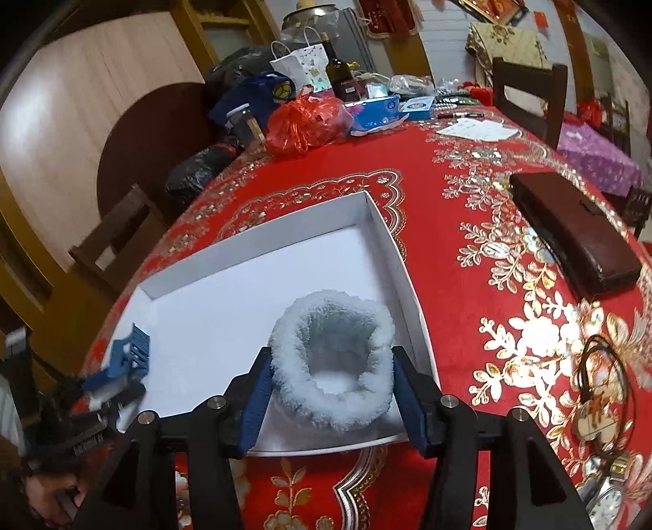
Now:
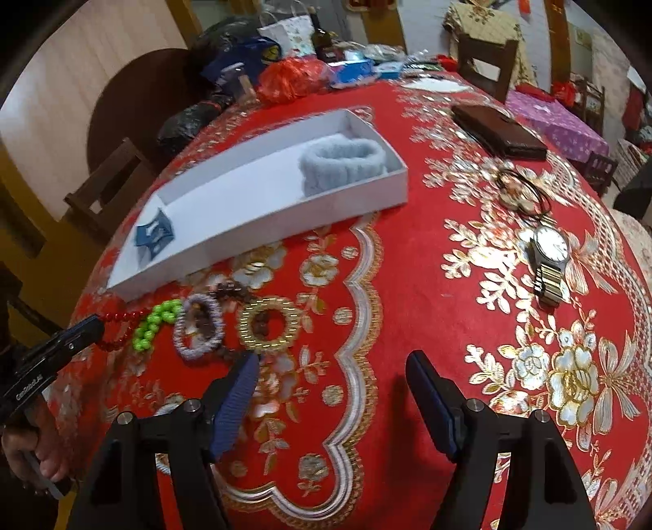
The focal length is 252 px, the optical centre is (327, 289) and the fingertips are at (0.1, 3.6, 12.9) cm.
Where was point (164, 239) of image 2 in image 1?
[139, 371]
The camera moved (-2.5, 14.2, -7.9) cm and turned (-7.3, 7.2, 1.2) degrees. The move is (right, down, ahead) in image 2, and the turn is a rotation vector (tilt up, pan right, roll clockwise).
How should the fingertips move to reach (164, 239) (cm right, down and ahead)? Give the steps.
Same point in image 1: (139, 371)
Lens distortion: too large to triangulate
Depth: about 26.1 cm
Right of the camera: about -20.2 cm
Down from the camera: about -6.2 cm
Offset = (right, down, depth) - fingertips = (-20.2, -6.2, 26.1) - (0.1, 3.6, 12.9) = (-20.3, -9.8, 13.2) cm
Between the fingers? no
